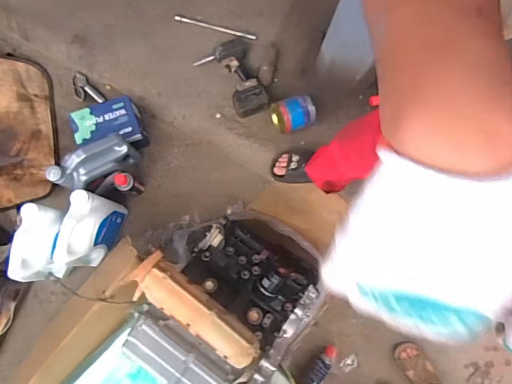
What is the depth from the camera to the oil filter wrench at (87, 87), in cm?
141.1
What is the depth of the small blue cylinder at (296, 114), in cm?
131.5
